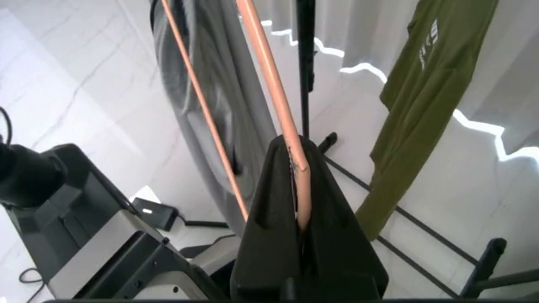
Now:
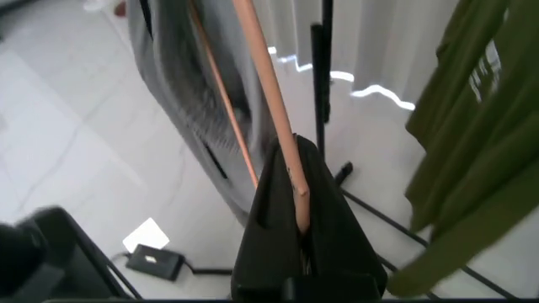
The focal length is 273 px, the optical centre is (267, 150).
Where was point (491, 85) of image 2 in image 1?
[429, 55]
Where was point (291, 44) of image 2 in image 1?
[287, 18]
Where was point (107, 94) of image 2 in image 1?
[104, 59]
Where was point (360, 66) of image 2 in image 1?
[350, 44]
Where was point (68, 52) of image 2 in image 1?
[64, 15]
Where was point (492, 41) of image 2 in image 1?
[436, 19]
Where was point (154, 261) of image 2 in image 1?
[150, 212]
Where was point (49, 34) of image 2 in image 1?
out of view
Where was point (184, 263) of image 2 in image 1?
[178, 216]
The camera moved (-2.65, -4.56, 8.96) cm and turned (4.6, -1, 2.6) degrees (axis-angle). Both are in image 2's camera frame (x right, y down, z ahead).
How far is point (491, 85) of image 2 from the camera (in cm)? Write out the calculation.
Match in image 1: (429, 55)
Lens distortion: small
Without the rotation = (429, 55) rotated by (-4.6, 1, -2.6) degrees = (427, 71)
Shift in x = 427 - 491 = -64 px
Pixels from centre = 427 - 267 = 160 px
Depth = (focal length * move right - pixels from centre * move ahead) / shift = (273 * (-2.65) - 160 * 8.96) / (-64) = (-723.45 - 1433.6) / (-64) = -2157.05 / (-64) = 33.7 cm
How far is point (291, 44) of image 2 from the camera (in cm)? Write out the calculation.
Match in image 1: (287, 18)
Lens distortion: small
Without the rotation = (287, 18) rotated by (-4.6, 1, -2.6) degrees = (286, 43)
Shift in x = 286 - 291 = -5 px, too small to triangulate
Depth by eye ≈ 157.0 cm
